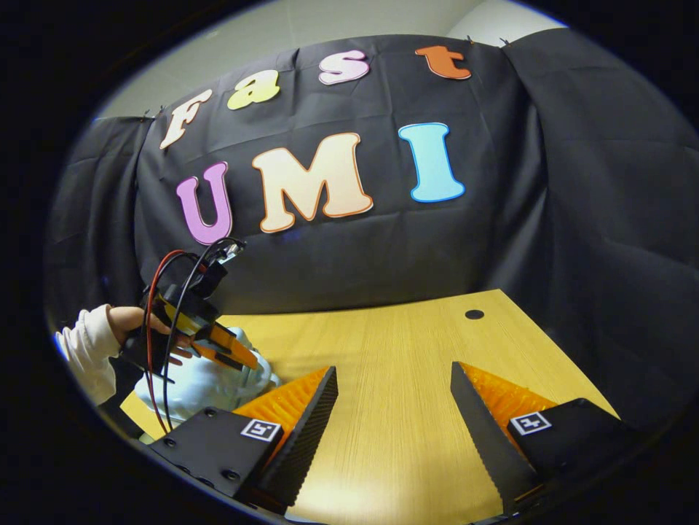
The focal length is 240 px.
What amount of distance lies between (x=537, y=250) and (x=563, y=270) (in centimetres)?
13.7

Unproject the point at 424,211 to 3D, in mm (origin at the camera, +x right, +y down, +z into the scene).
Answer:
(230, -184, 680)

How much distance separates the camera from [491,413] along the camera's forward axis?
0.228ft

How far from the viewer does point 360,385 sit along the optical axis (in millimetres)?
443

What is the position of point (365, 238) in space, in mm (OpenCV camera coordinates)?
(48, -85, 731)

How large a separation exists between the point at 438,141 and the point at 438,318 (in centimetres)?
64.6

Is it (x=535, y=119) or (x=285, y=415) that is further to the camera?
(x=535, y=119)

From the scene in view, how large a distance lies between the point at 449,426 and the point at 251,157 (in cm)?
100.9

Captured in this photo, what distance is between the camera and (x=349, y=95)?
0.63m

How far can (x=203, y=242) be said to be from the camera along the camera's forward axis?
0.79 meters

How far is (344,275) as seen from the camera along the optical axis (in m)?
0.78

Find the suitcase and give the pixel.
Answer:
(205, 382)

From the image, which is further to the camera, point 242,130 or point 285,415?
point 242,130

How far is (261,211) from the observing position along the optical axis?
0.74 meters

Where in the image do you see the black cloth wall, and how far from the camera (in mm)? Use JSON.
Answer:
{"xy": [392, 240], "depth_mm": 721}

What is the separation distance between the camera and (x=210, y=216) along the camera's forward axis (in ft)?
2.48

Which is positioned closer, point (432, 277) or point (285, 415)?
point (285, 415)

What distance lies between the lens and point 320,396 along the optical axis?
0.368 ft

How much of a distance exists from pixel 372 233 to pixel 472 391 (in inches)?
25.76
